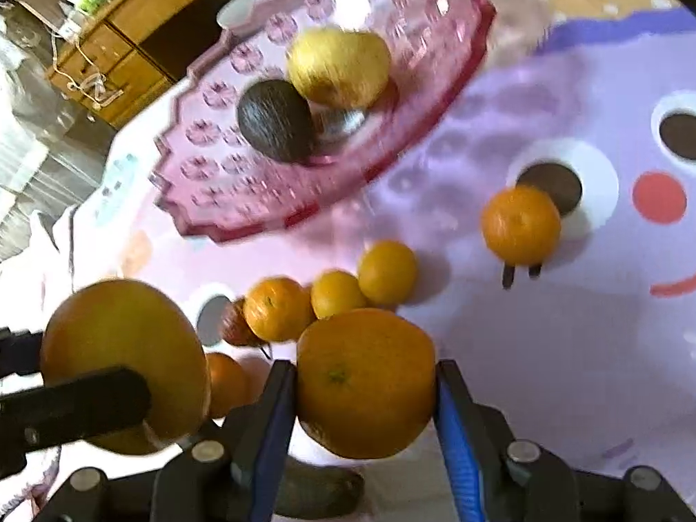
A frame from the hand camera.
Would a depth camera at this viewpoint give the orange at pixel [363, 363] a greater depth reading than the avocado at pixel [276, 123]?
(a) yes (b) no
b
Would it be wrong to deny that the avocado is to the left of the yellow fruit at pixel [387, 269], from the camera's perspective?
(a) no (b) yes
b
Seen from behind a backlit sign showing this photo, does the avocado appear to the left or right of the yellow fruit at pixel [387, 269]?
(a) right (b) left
a
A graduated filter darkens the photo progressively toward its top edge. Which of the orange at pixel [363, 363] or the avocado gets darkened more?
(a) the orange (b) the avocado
b
